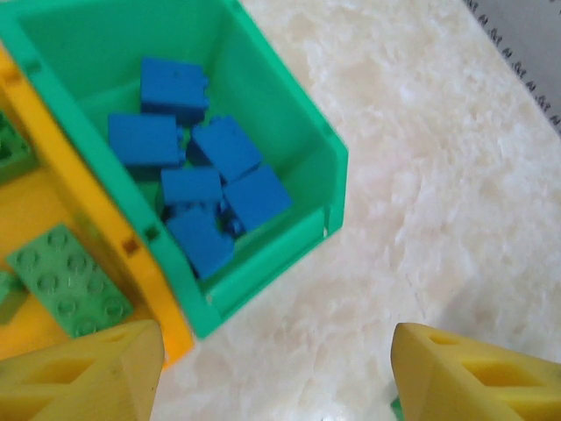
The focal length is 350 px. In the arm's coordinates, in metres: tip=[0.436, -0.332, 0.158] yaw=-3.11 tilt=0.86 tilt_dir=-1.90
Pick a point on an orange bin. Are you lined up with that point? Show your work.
Orange bin: pixel (88, 210)
Where the gripper would land if lowered vertically: (205, 336)
Error right in the image ≈ -0.059 m
Error up in the image ≈ 0.049 m
Image right, in the arm's axes = (cos(yaw), sin(yaw)) = (cos(-3.11), sin(-3.11)) = (-1.000, -0.032)
Image up, in the arm's axes = (-sin(yaw), cos(yaw)) = (0.032, -1.000)
Move = error right * image right + error up * image up = -0.059 * (-1.000, -0.032) + 0.049 * (0.032, -1.000) = (0.061, -0.047) m
Goal = tip + move = (0.436, -0.332) + (0.061, -0.047) = (0.497, -0.379) m
Distance to move = sqrt(0.061^2 + (-0.047)^2) = 0.077 m
Lined up (within 0.02 m)? 0.077 >= 0.02, so no
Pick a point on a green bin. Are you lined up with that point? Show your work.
Green bin: pixel (289, 105)
Where the gripper would land if lowered vertically: (205, 336)
Error right in the image ≈ 0.033 m
Error up in the image ≈ 0.127 m
Image right, in the arm's axes = (cos(yaw), sin(yaw)) = (cos(-3.11), sin(-3.11)) = (-1.000, -0.032)
Image up, in the arm's axes = (-sin(yaw), cos(yaw)) = (0.032, -1.000)
Move = error right * image right + error up * image up = 0.033 * (-1.000, -0.032) + 0.127 * (0.032, -1.000) = (-0.029, -0.128) m
Goal = tip + move = (0.436, -0.332) + (-0.029, -0.128) = (0.407, -0.460) m
Distance to move = sqrt((-0.029)^2 + (-0.128)^2) = 0.131 m
Lined up (within 0.02 m)? 0.131 >= 0.02, so no
